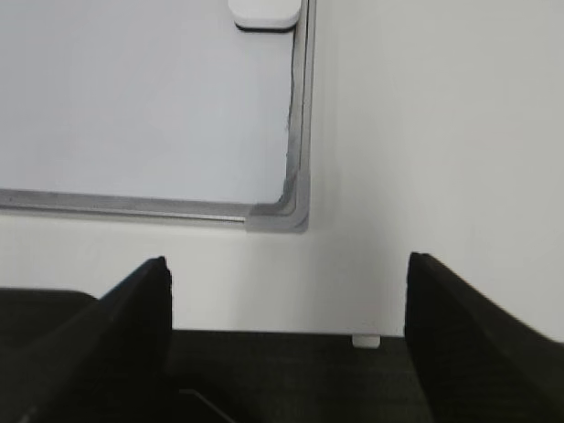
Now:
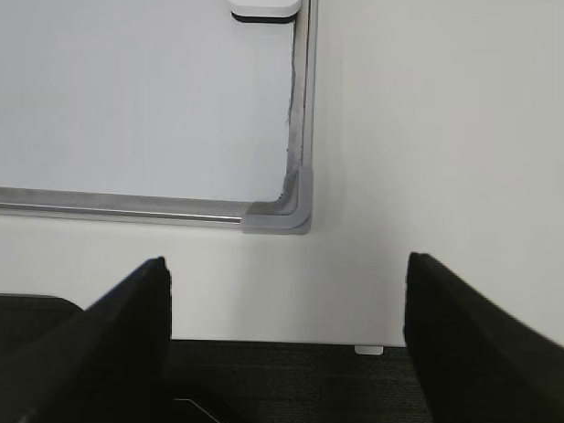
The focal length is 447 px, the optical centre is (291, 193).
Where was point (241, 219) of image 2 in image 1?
[245, 219]
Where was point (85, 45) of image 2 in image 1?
[97, 55]
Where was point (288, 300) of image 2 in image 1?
[288, 293]
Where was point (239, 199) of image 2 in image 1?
[243, 200]
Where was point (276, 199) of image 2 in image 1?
[276, 201]
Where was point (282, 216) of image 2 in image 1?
[283, 216]
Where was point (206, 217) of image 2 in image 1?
[212, 218]
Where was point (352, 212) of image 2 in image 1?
[347, 212]
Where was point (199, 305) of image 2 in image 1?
[207, 299]
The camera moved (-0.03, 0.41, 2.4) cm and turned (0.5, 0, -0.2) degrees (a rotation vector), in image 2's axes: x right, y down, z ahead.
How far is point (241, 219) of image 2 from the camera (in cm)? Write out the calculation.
Match in image 1: (245, 219)
Lens distortion: small
Corrected for the turn = (245, 219) rotated by (-0.5, 0, 0.2) degrees = (245, 223)
Disparity in x = 245 − 241 = 4 px, too small to triangulate
Depth by eye ≈ 30.0 cm
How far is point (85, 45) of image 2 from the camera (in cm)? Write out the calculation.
Match in image 1: (97, 55)
Lens distortion: small
Corrected for the turn = (97, 55) rotated by (-0.5, 0, 0.2) degrees = (98, 59)
Disparity in y = 59 − 45 = 14 px
Pixels from centre = 59 − 193 = -134 px
Depth = (focal length × move down − pixels from centre × move ahead) ÷ disparity = (447 × 0.41 − (-134) × 2.4) ÷ 14 = (183.27 − (-321.6)) ÷ 14 = 504.87 ÷ 14 = 36.1 cm
